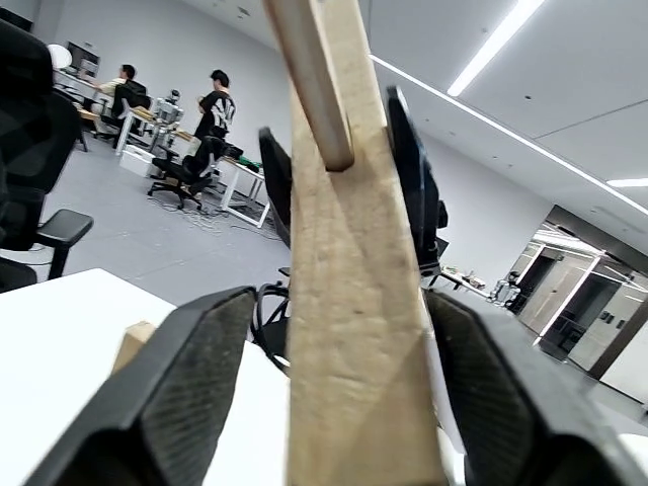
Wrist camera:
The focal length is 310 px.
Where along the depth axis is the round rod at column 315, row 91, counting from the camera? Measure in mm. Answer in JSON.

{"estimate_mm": 77}

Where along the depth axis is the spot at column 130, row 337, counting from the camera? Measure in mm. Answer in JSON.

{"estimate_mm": 199}

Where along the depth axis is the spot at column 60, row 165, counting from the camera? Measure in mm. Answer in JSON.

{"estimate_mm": 985}

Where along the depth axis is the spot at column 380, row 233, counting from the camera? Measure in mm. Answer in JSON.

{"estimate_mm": 90}

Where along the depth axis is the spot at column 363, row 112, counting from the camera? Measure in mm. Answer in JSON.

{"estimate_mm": 105}

